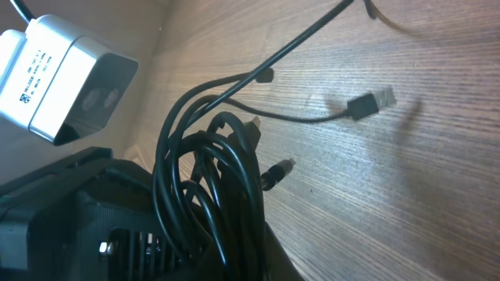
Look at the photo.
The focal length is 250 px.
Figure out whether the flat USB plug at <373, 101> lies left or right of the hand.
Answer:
Right!
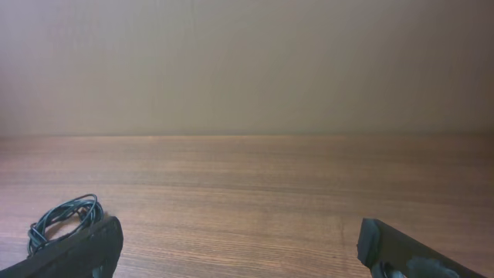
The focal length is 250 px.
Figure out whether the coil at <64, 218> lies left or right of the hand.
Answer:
Left!
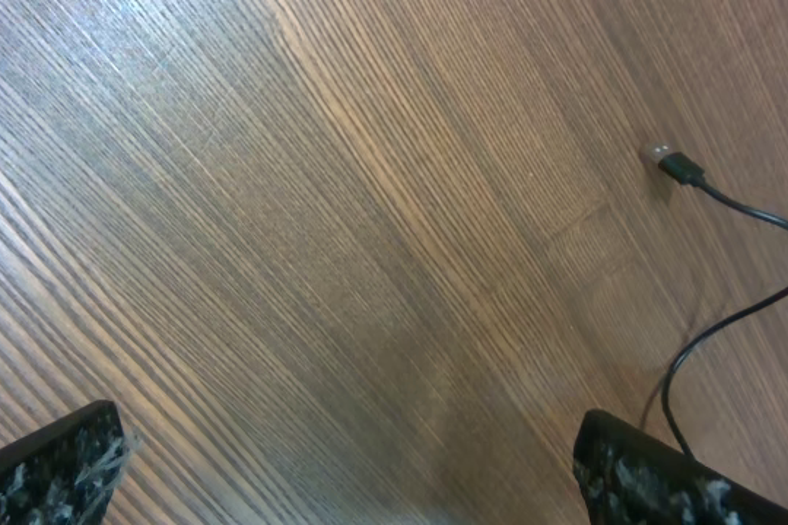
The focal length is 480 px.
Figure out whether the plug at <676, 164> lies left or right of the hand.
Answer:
Right!
